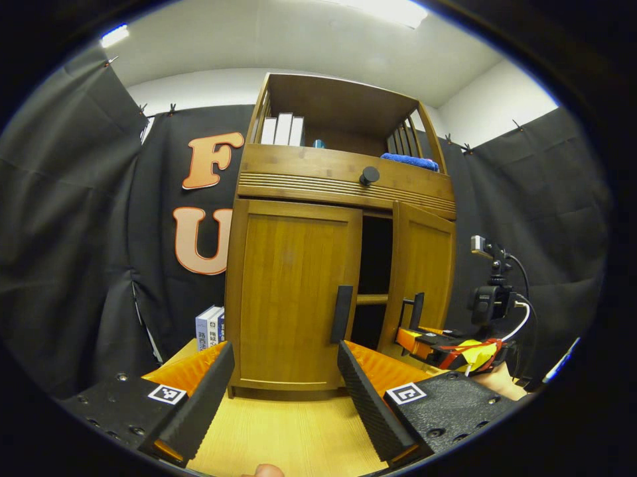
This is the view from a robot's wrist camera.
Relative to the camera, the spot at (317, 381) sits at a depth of 41.6 cm.
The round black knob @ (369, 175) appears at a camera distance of 42.9 cm.
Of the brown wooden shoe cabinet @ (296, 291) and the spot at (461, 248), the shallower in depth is the brown wooden shoe cabinet @ (296, 291).
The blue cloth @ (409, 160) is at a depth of 53.4 cm.
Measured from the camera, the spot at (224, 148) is 83.7 cm away.
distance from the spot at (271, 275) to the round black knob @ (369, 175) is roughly 31.5 cm
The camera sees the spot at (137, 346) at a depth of 56.4 cm.
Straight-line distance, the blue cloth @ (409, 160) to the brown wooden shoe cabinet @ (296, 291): 50.0 cm.
